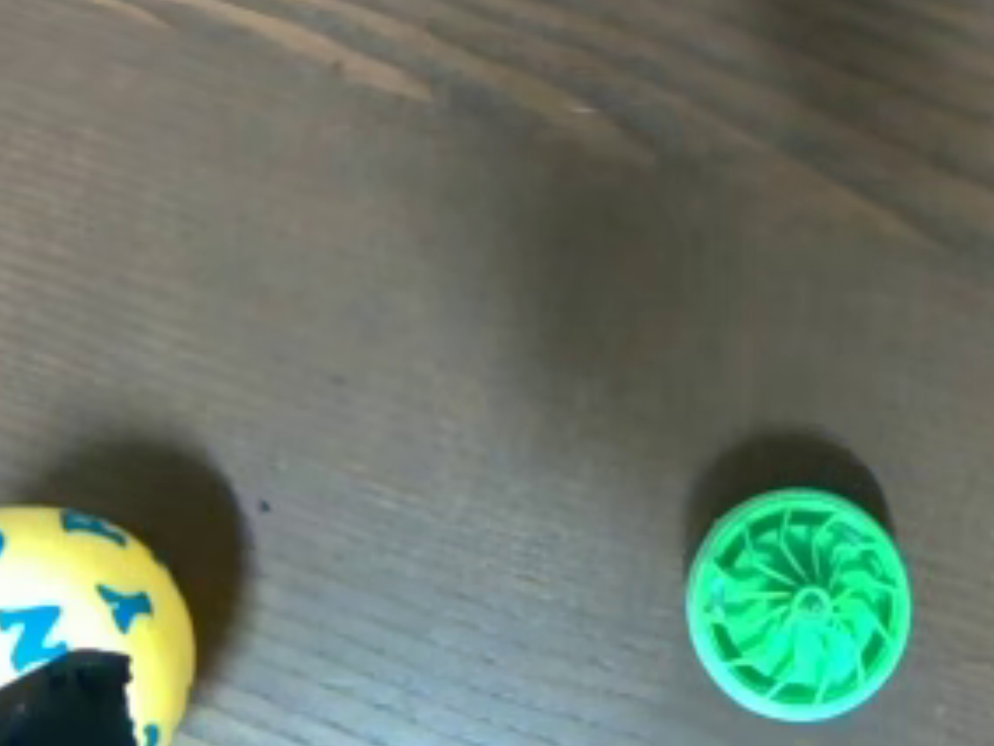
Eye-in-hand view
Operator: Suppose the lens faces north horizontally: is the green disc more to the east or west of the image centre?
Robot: east
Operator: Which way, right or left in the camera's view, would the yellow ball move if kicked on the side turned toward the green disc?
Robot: left
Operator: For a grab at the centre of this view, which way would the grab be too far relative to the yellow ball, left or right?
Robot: right
